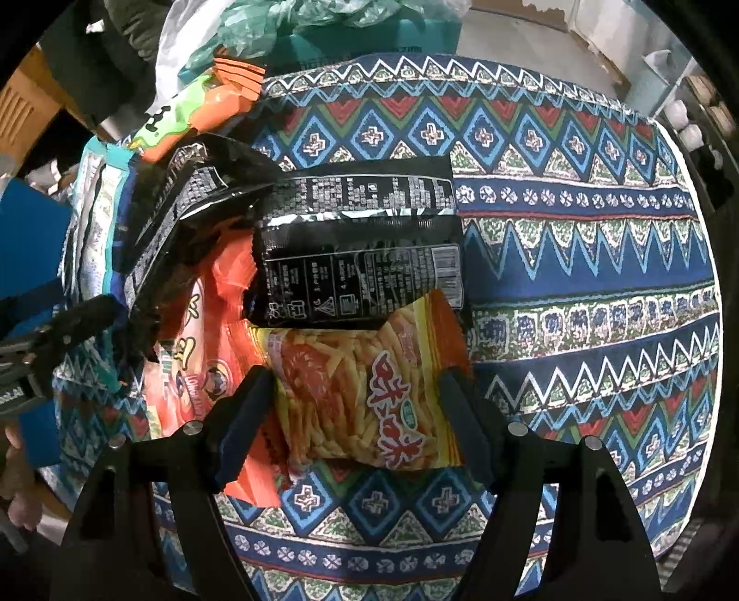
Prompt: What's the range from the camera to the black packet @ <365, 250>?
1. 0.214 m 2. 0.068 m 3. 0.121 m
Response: 3. 0.121 m

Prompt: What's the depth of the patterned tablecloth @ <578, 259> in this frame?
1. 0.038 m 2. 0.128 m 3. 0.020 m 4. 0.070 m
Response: 2. 0.128 m

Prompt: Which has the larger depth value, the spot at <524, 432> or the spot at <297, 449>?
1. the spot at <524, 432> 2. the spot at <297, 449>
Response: 2. the spot at <297, 449>

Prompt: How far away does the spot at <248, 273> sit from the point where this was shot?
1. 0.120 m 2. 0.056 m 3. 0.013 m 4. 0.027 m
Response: 1. 0.120 m

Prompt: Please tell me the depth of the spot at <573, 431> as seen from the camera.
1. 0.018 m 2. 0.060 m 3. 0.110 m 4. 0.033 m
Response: 3. 0.110 m

